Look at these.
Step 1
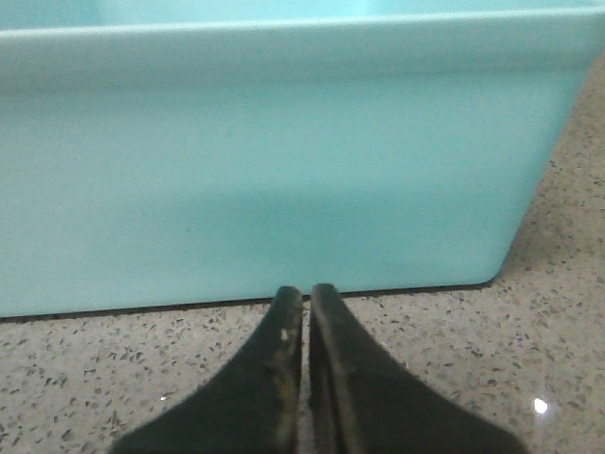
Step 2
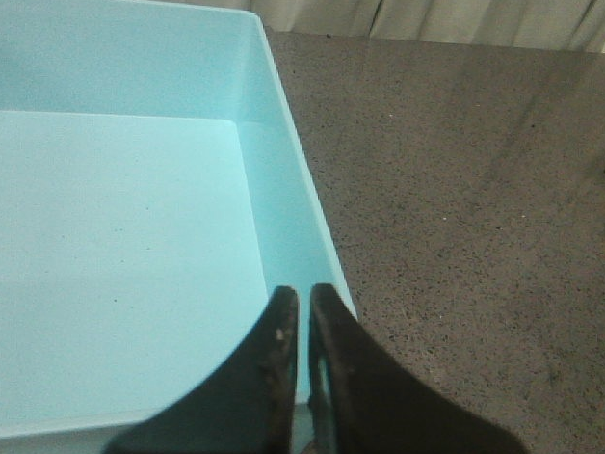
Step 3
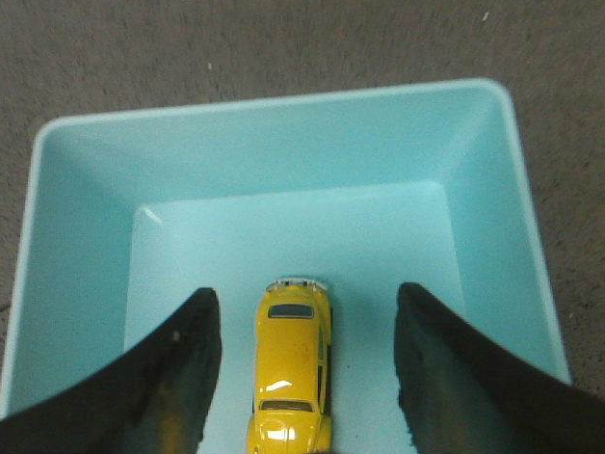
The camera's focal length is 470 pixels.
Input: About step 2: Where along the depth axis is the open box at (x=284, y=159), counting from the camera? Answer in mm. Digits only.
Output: 277
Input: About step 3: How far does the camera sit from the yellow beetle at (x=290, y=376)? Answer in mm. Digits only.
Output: 251
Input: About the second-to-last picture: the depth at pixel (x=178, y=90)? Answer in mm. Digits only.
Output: 404
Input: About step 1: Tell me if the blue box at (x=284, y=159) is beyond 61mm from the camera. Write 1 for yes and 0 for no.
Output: 1
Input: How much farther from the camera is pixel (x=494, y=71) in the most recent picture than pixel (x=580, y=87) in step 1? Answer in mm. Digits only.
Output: 210
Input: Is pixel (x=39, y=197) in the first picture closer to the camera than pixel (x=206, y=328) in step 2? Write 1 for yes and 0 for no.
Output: 1
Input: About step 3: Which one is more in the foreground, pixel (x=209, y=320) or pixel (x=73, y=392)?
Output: pixel (x=73, y=392)
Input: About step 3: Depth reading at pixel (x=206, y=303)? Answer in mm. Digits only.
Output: 102
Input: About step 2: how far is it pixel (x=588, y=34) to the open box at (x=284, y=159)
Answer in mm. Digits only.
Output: 694
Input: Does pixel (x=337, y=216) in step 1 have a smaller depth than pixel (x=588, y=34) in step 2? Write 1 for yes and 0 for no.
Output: 1
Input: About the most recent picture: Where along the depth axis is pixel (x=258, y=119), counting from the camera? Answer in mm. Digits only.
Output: 232
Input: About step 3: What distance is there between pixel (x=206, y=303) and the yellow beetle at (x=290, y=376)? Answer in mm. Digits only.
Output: 162
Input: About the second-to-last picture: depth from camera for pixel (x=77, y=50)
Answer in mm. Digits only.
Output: 364
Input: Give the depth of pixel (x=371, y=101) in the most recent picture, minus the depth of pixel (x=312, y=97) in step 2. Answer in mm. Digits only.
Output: -285
